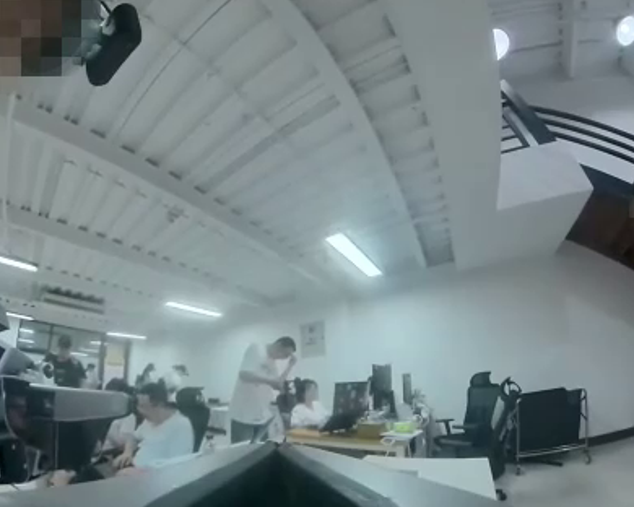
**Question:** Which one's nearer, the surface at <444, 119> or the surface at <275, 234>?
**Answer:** surface at <444, 119>

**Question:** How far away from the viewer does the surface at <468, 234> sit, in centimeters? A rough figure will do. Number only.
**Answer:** 343

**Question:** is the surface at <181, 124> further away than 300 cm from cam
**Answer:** no

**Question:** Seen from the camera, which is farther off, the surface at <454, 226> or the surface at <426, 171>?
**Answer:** surface at <454, 226>

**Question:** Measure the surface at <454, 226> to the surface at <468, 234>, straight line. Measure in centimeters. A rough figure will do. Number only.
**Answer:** 26

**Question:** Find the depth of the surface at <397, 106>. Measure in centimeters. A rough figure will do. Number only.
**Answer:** 214

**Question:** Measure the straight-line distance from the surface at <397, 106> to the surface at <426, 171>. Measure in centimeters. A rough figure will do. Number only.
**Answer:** 95

